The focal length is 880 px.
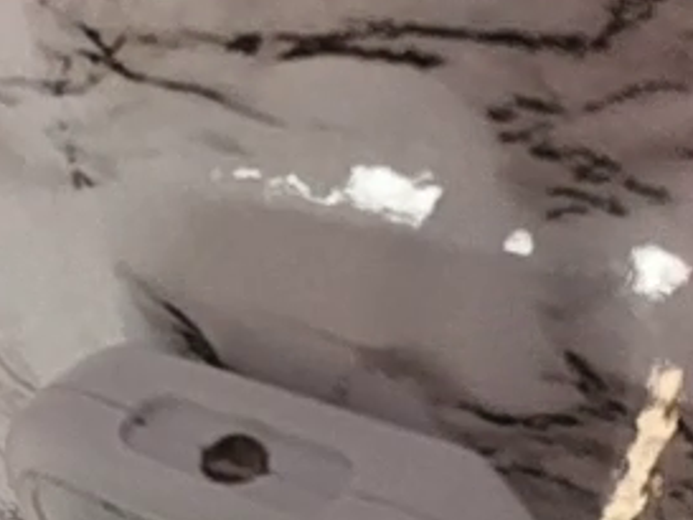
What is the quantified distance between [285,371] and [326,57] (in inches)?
1.26

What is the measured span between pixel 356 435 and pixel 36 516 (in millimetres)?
32

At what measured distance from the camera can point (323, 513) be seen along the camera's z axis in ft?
0.210

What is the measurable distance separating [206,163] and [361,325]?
0.019m

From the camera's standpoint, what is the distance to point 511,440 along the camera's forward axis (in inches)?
2.85

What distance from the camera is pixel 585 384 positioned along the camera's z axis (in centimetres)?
6.6

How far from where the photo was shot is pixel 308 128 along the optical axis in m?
0.066

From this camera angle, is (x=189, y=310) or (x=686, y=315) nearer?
(x=686, y=315)

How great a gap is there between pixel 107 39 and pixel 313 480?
0.131ft

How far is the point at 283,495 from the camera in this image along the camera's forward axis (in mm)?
65

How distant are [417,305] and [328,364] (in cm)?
1.2

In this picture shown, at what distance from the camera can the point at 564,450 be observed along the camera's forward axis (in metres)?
0.070

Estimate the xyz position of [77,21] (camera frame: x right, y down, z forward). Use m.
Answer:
(-0.023, -0.021, 0.071)

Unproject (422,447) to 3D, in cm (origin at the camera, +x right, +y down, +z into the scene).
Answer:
(0.6, 1.5, 7.0)

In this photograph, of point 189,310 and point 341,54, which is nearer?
point 341,54

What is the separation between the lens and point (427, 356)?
7.2cm

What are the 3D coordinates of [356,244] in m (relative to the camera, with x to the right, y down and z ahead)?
(0.001, -0.001, 0.069)

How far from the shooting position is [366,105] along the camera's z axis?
2.45 inches

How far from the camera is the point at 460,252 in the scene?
6.5 centimetres

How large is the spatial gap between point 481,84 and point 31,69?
4.3cm
